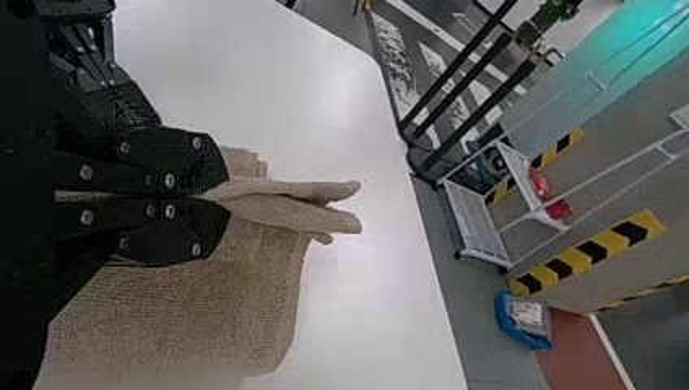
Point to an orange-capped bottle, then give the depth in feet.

Not in the image

